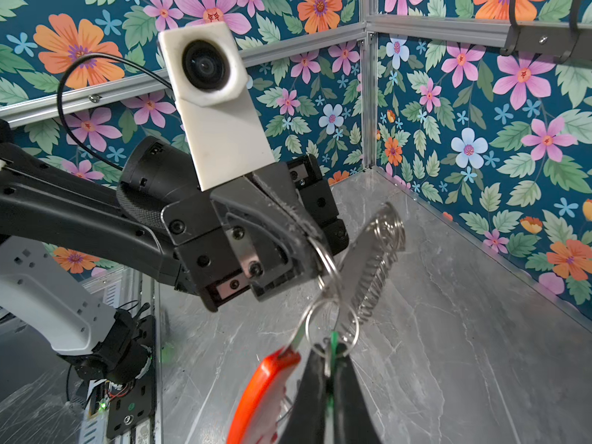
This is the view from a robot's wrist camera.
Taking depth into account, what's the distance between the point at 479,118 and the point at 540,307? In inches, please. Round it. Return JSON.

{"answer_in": 14}

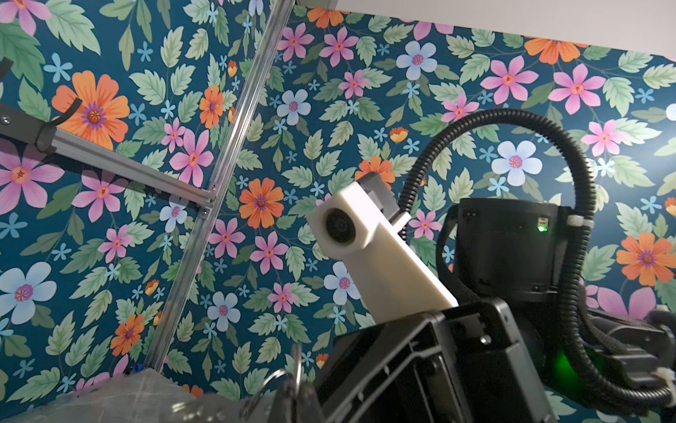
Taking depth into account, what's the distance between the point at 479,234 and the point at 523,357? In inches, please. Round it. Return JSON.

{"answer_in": 3}

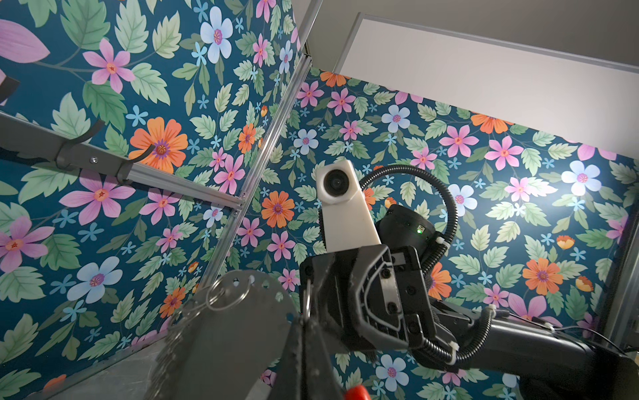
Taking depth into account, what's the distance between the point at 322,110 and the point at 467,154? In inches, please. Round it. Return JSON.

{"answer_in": 19}

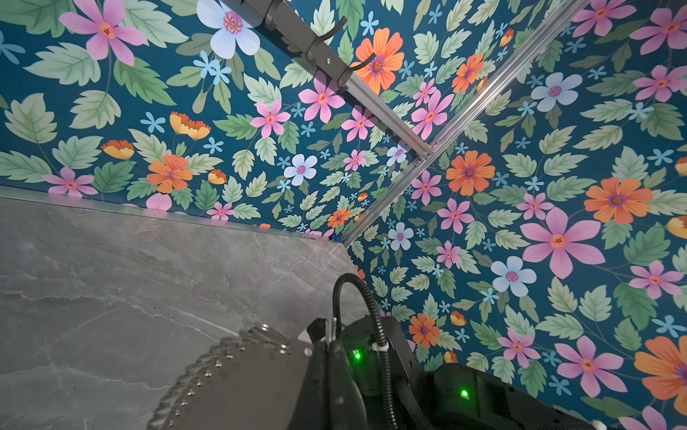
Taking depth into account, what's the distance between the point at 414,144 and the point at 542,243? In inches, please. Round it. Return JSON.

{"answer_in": 15}

